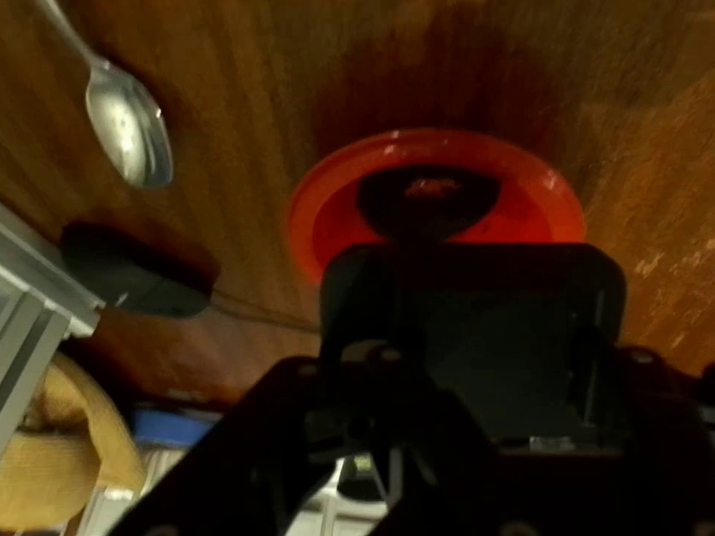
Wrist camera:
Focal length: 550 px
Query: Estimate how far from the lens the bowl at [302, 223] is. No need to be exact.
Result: 28 centimeters.
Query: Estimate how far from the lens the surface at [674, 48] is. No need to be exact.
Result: 23 centimeters.
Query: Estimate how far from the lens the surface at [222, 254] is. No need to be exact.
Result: 39 centimeters.
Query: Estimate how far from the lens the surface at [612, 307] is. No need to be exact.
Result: 15 centimeters.
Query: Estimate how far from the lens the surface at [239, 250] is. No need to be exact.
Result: 38 centimeters.
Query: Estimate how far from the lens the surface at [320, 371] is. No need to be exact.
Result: 12 centimeters.
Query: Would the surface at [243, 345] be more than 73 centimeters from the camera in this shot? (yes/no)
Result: No.
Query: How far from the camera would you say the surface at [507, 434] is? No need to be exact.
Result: 16 centimeters.
